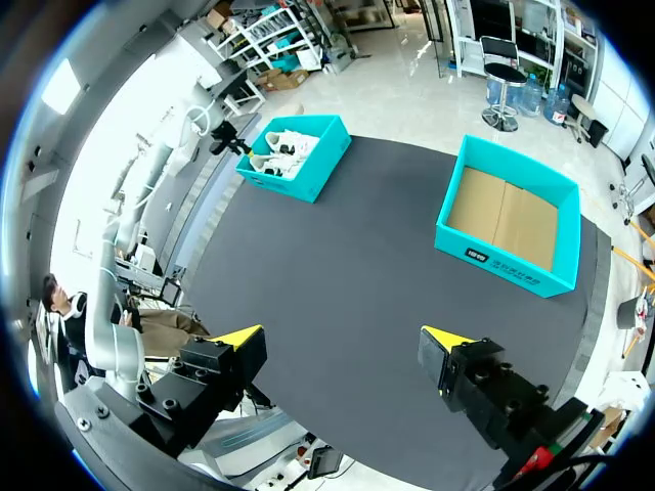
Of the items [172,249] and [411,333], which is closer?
[411,333]

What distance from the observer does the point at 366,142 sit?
0.726m

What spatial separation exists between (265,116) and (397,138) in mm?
2218

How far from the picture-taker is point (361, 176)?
68.6cm

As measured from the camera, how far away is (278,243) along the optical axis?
0.724 m

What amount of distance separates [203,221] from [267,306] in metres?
0.957

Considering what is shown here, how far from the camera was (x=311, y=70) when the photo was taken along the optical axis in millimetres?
2555

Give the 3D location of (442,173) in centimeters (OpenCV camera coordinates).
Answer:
(30.6, -24.3, 58.6)

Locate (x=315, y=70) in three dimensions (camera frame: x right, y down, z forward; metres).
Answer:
(-0.479, -3.107, 2.680)

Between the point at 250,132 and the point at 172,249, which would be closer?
the point at 172,249

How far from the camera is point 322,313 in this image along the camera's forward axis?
23.29 inches

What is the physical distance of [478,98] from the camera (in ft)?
4.907

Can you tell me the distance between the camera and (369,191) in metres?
0.656

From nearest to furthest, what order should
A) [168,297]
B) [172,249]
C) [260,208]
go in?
[260,208] < [172,249] < [168,297]

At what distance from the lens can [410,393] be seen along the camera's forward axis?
441mm

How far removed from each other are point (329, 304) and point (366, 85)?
269.4 centimetres

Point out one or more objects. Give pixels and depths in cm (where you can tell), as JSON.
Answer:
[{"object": "empty box", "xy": [513, 220], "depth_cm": 46.3}, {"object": "dark table", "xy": [358, 276], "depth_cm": 58.7}, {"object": "shoe-filled box", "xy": [293, 154]}]
